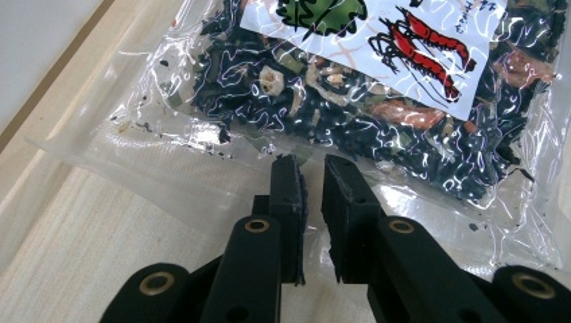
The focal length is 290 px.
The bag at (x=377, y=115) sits 11.4 centimetres from the camera.
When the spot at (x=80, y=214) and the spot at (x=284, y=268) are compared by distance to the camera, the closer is the spot at (x=284, y=268).
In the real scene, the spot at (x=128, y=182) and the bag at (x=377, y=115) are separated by 10.3 centimetres, point to point.
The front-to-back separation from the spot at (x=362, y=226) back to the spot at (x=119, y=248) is 4.0 centimetres.
